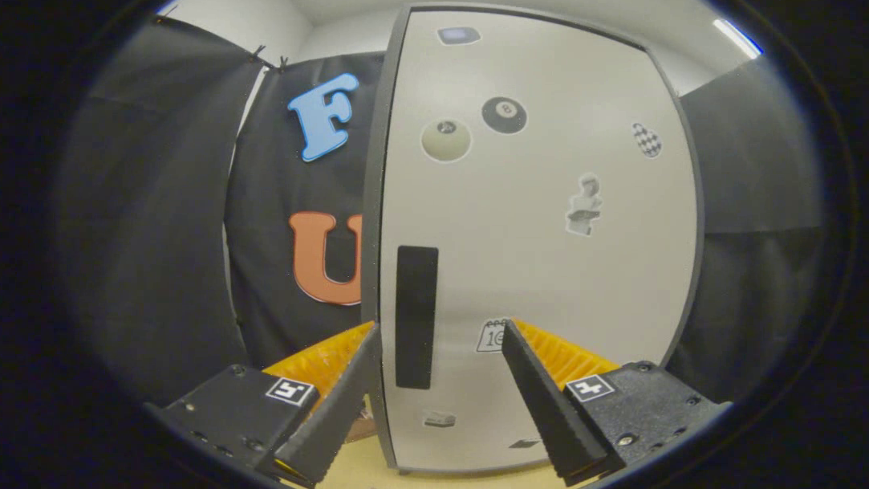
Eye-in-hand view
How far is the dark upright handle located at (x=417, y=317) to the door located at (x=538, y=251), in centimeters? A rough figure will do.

About 12 centimeters.

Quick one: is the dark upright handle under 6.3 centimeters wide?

Yep.

